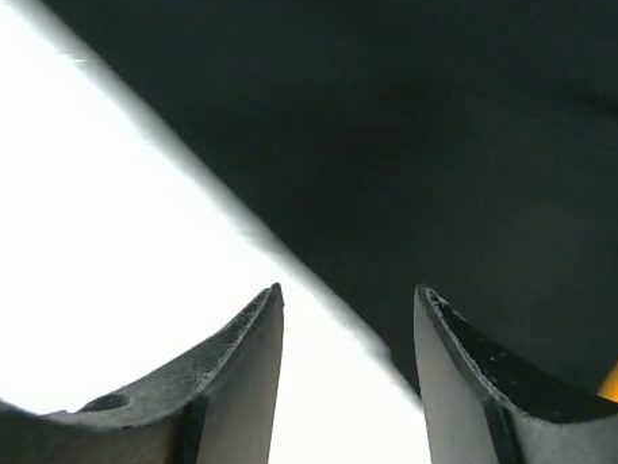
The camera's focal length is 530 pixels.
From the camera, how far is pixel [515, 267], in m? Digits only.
0.252

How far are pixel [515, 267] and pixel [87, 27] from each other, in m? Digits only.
0.206

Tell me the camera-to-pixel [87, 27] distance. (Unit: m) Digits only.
0.169

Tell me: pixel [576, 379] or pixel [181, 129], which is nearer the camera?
pixel [181, 129]

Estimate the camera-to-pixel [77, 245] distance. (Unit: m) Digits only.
0.199

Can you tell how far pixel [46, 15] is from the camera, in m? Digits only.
0.166

